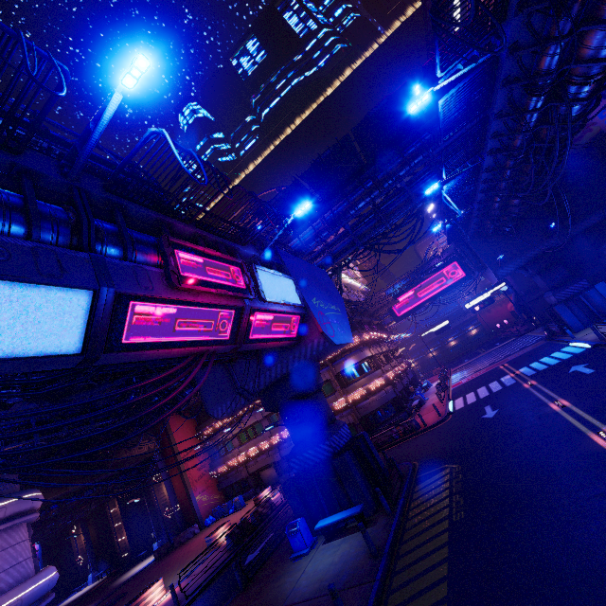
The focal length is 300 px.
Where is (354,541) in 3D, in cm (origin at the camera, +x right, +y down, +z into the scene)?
(208, 958, 1219)

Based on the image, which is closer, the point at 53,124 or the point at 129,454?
the point at 53,124

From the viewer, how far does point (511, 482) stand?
419 inches

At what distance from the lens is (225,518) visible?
102ft

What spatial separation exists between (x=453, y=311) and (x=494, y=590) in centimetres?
7323

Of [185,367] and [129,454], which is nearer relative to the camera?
[185,367]

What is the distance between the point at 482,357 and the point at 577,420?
118 feet

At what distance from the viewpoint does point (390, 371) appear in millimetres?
31625

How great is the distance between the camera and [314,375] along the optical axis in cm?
1766

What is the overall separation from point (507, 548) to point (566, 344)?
24.2m

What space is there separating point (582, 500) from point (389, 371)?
77.7 feet

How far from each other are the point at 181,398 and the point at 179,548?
17.1 metres

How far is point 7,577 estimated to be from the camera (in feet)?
54.2

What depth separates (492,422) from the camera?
17109mm

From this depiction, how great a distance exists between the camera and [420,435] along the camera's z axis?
22625 mm

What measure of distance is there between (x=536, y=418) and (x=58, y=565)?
62.1 metres

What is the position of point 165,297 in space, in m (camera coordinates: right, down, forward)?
(-3.53, -0.13, 7.77)

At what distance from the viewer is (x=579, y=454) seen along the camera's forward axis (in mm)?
10094

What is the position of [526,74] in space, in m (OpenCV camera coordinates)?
(8.77, -8.96, 11.87)

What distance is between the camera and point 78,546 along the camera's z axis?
39.8m

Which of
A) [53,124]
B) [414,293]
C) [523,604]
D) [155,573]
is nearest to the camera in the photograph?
[523,604]

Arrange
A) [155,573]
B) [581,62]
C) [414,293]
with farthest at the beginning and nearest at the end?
1. [414,293]
2. [155,573]
3. [581,62]
